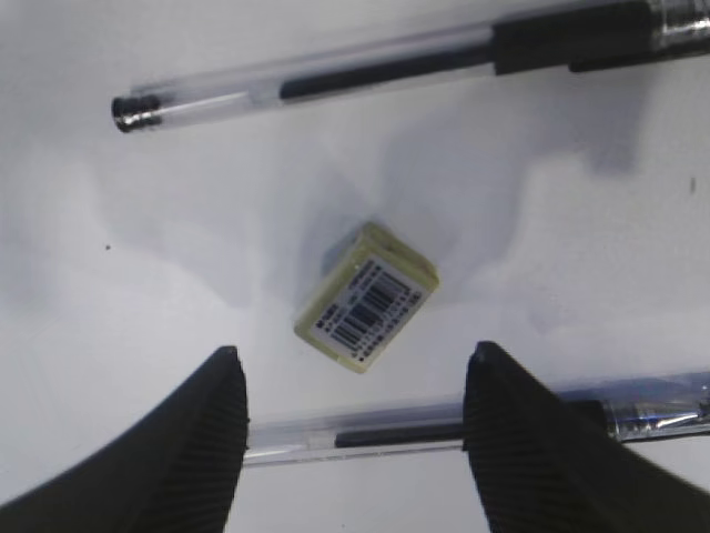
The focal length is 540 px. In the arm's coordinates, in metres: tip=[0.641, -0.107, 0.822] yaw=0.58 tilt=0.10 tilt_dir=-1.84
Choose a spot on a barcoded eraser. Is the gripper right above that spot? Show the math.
Barcoded eraser: pixel (367, 295)
Spot straight below the gripper: (355, 325)
Offset right in the picture ~ 0.003 m
Offset up in the picture ~ 0.008 m
Picture right, in the arm's axes = (cos(yaw), sin(yaw)) = (cos(0.58), sin(0.58)) = (0.836, 0.548)
Picture up, in the arm's axes = (-sin(yaw), cos(yaw)) = (-0.548, 0.836)
Move = offset right * picture right + offset up * picture up = 0.003 * (0.836, 0.548) + 0.008 * (-0.548, 0.836) = (-0.002, 0.008) m
Goal = tip + move = (0.641, -0.107) + (-0.002, 0.008) = (0.639, -0.099) m
Length of the move = sqrt((-0.002)**2 + 0.008**2) = 0.008 m
Lined up (within 0.02 m)? 0.008 < 0.02, so yes
